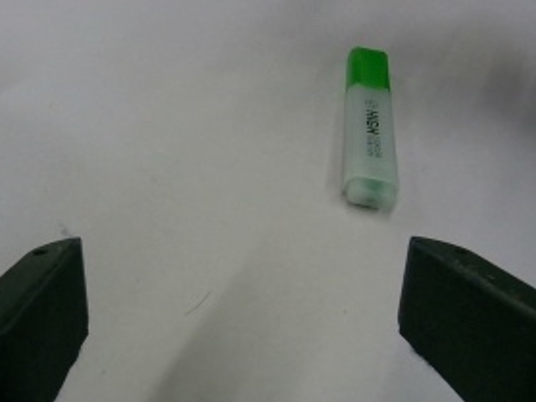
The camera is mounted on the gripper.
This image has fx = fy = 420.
Which is at a greater distance from the camera, the green-capped highlighter or the bright green cap? Format: JSON
Answer: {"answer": "bright green cap"}
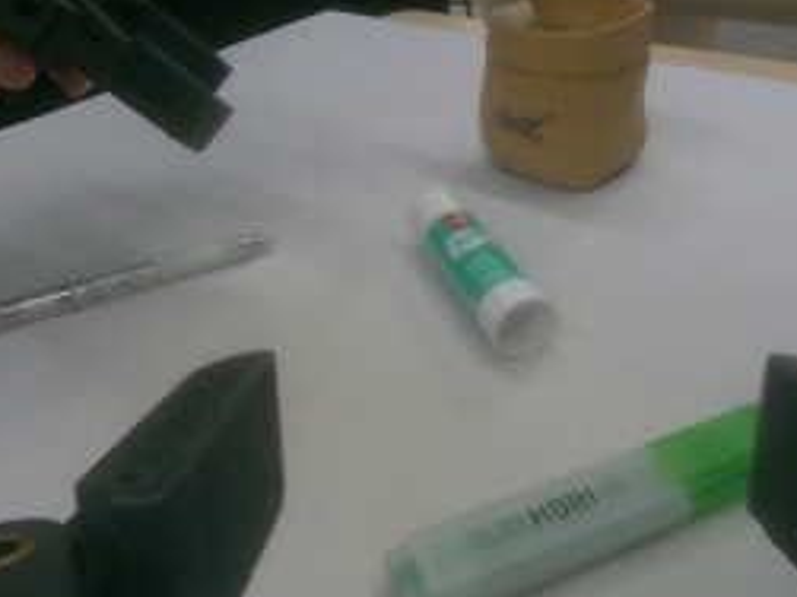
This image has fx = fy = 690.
Which is at a greater distance from the camera, the green highlighter or the glue stick at pixel (512,306)? Format: JSON
Answer: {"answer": "glue stick"}
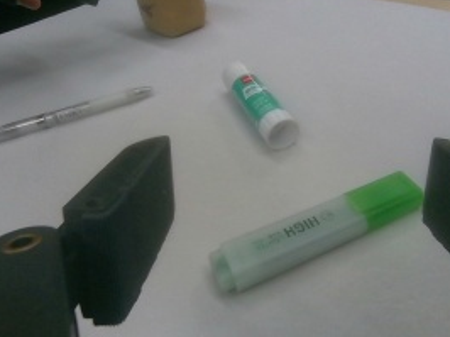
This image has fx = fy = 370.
Which is at a greater distance from the camera, the green highlighter or the pen at pixel (71,112)? Format: JSON
Answer: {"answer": "pen"}
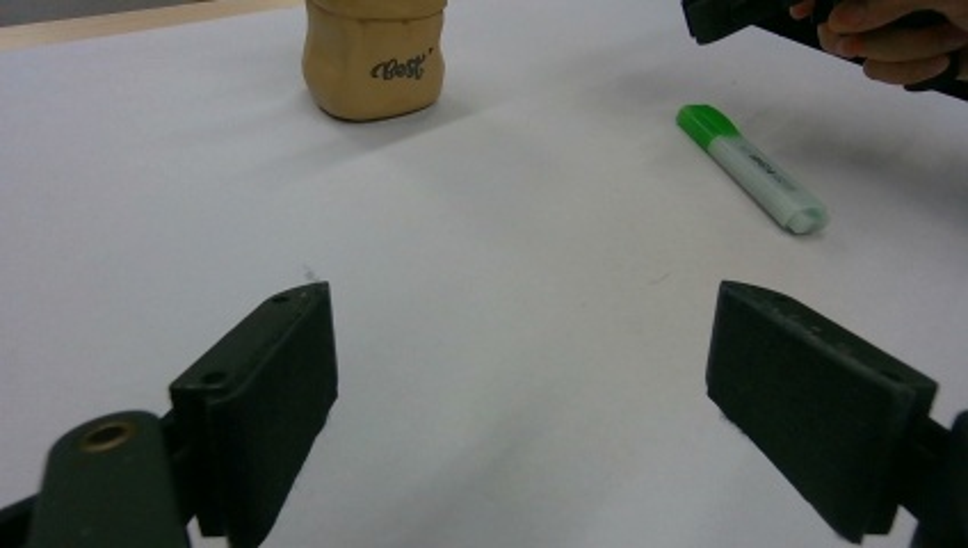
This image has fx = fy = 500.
Which is at a greater distance from the camera, the bright green cap or the highlighter? Format: JSON
Answer: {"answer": "bright green cap"}
